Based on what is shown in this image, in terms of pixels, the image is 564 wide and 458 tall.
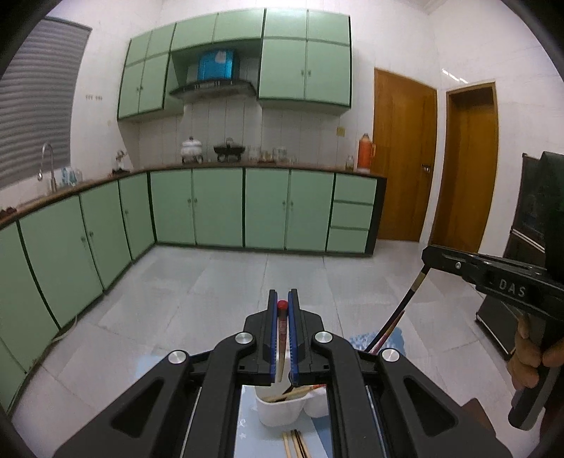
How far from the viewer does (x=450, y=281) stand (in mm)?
1565

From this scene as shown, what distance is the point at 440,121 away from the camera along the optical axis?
5.885ft

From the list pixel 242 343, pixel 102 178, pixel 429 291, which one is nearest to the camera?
pixel 242 343

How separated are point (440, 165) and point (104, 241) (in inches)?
133.23

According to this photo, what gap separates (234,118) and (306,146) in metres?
0.809

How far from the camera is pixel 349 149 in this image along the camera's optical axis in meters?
2.064

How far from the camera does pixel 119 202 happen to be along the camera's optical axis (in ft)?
4.308

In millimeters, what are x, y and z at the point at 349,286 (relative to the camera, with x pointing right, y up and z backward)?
(502, -350, -1528)

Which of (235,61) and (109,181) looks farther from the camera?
(235,61)

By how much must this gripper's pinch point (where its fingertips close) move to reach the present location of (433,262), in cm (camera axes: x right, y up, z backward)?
(13.0, 1.5, -2.2)

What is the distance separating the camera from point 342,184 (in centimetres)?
168.0

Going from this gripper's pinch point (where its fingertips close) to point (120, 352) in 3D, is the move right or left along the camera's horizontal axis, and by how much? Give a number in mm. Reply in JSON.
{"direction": "left", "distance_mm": 847}

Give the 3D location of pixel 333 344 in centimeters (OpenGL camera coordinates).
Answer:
(1.8, -3.8, -7.0)

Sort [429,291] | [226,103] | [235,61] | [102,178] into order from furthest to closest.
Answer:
[226,103] > [235,61] > [429,291] > [102,178]

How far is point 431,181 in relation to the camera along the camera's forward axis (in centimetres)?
214.3

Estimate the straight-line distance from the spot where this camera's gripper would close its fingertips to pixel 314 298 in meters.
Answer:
1.330

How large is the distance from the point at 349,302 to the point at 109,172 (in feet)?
8.192

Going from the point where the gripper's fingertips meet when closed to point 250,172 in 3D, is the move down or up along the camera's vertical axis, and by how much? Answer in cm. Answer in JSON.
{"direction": "up", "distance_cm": 57.6}

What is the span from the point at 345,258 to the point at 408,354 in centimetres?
112.5

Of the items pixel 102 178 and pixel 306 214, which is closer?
pixel 102 178

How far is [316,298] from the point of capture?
1396 mm

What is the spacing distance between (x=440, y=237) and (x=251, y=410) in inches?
114.38

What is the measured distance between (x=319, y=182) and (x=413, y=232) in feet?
5.280

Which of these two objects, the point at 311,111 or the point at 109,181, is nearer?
the point at 109,181

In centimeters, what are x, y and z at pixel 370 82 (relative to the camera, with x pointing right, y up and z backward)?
(96.0, 171.0, -174.0)

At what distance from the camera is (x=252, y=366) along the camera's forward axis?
6.4 cm

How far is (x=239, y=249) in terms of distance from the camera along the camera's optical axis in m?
1.978
